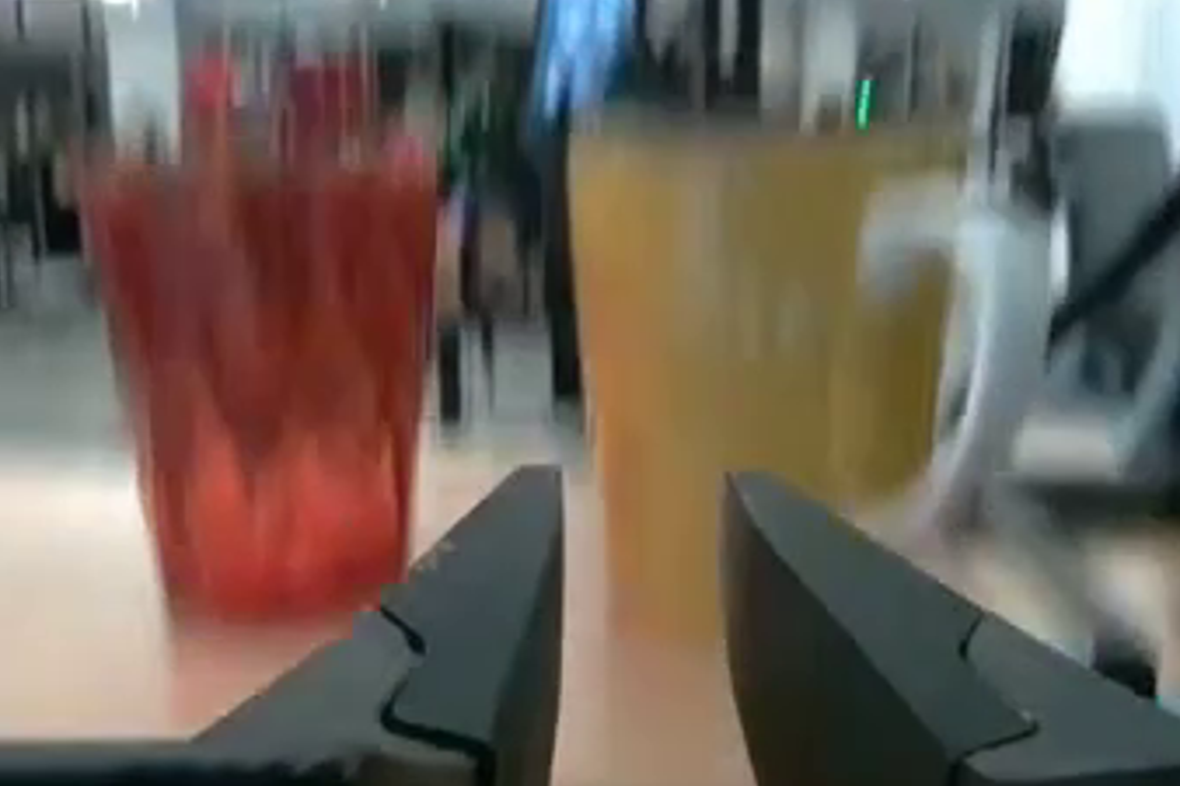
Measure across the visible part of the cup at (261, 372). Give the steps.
Physical size ≈ 7.3 cm
Edges: (116, 372), (424, 372)
Size in the image = 424 − 116 = 308 px
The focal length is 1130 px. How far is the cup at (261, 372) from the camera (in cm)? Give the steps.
Depth = focal length × physical size ÷ size in the image = 1130 × 7.3 ÷ 308 = 26.8 cm
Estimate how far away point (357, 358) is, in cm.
26.9
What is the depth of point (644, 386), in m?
0.257
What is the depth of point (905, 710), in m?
0.063
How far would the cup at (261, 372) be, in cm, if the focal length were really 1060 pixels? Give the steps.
Depth = focal length × physical size ÷ size in the image = 1060 × 7.3 ÷ 308 = 25.1 cm
